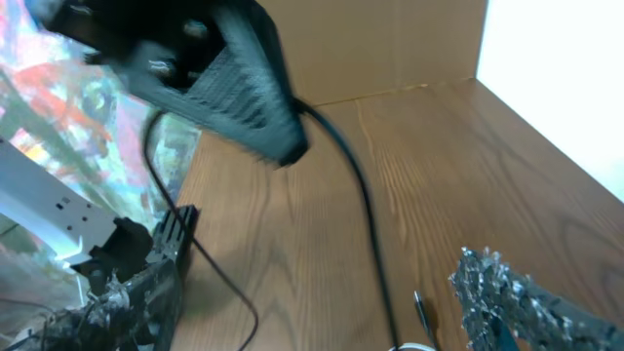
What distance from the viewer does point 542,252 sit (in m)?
0.461

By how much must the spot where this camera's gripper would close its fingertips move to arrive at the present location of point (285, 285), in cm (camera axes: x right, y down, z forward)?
(-3.7, 14.0, 40.3)

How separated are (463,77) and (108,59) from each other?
0.952 m

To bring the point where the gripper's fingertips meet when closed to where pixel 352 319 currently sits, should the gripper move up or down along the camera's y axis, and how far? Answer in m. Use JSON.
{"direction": "down", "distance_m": 0.167}

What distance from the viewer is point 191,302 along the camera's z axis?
50.4cm

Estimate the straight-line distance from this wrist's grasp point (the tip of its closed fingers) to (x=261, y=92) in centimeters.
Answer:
7.3

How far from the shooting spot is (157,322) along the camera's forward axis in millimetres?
85

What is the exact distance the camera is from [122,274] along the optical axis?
0.417 metres

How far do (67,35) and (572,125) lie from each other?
727 millimetres

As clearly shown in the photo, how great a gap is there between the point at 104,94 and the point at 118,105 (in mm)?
44

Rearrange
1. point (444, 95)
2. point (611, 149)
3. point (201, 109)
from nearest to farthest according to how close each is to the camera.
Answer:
point (201, 109) → point (611, 149) → point (444, 95)

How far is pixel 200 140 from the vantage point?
898mm

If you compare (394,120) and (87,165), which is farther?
(87,165)

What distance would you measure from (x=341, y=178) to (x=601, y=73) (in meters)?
0.459

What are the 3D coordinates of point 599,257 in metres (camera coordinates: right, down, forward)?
(0.406, 0.117, 0.439)

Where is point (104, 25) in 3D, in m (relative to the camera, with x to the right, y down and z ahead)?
(-0.079, -0.057, 0.121)

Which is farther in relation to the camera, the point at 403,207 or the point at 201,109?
the point at 403,207

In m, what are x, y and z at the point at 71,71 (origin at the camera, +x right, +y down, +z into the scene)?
(-0.634, -0.273, 0.836)

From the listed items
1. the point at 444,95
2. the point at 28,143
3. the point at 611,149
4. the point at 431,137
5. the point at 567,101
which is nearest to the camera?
the point at 611,149

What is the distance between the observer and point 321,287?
48.5 cm

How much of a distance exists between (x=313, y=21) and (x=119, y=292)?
0.820 m

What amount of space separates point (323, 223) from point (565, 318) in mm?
528

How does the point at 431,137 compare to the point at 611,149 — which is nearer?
the point at 611,149

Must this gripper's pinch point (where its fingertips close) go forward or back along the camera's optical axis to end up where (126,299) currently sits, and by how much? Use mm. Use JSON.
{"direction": "back", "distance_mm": 24}

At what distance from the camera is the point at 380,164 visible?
0.677 meters

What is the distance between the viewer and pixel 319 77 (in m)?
0.873

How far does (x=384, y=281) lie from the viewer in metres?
0.473
